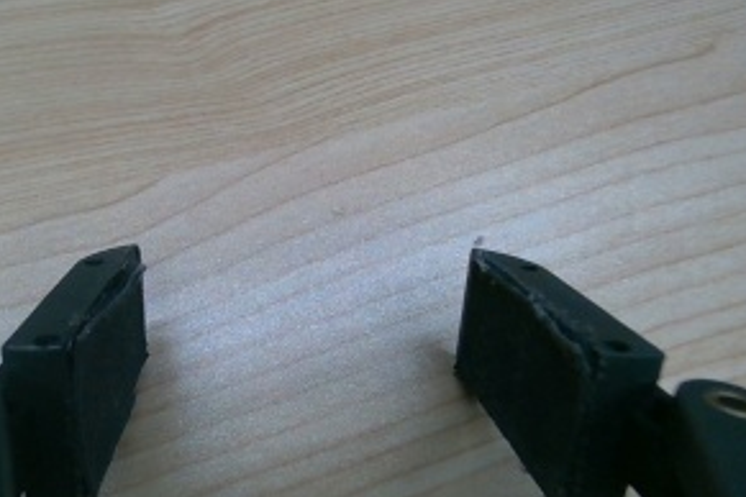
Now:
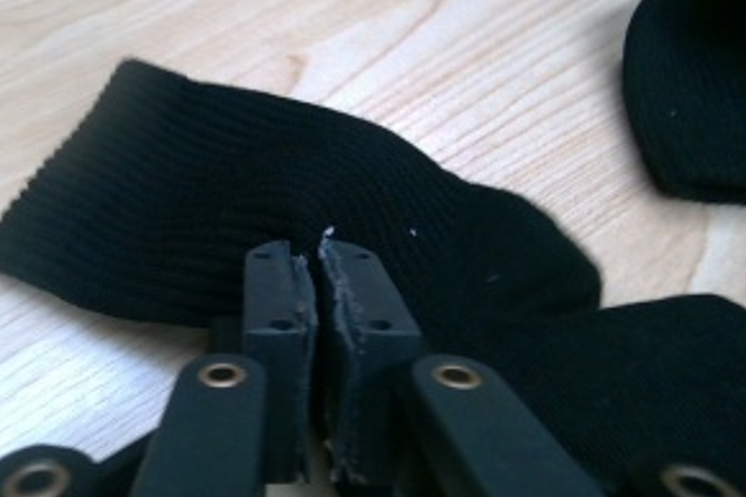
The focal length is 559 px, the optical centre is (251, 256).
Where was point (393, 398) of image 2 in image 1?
on the gripper
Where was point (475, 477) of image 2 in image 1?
on the gripper
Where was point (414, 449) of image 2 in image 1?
on the gripper
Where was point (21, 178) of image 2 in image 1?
out of view
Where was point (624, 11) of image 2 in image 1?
out of view
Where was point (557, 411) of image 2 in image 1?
out of view
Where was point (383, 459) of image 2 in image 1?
on the gripper
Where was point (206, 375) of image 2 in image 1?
on the gripper
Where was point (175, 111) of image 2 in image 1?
out of view
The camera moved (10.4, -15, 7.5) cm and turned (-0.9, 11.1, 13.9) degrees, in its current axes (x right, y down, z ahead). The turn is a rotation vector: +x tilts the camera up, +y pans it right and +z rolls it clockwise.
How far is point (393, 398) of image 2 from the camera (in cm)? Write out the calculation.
Same point in image 1: it moves with the camera, so can't triangulate
Depth ≈ 7.5 cm
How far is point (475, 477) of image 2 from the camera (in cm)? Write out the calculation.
Same point in image 1: it moves with the camera, so can't triangulate
Depth ≈ 5.4 cm
